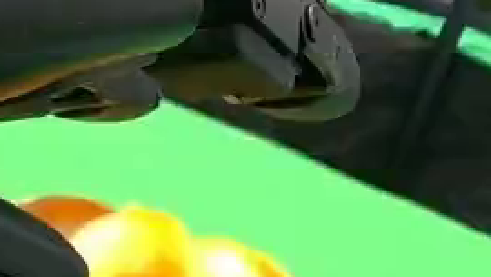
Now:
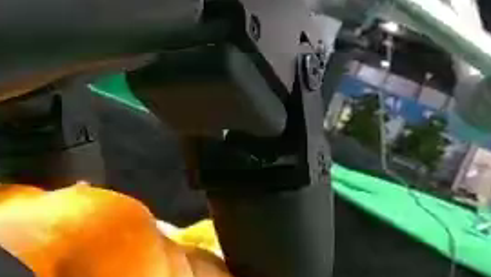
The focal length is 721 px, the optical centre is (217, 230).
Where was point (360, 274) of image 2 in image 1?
out of view
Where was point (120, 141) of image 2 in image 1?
hidden
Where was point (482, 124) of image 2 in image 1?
out of view
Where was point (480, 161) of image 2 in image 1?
out of view
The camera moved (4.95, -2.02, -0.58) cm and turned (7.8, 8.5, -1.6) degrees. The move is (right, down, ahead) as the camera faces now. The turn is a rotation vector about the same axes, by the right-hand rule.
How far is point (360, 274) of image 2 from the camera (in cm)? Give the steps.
Match in image 1: out of view, so can't triangulate
Depth by eye ≈ 90.3 cm
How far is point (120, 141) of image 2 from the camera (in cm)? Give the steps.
Match in image 1: hidden, so can't triangulate
Depth by eye ≈ 94.9 cm
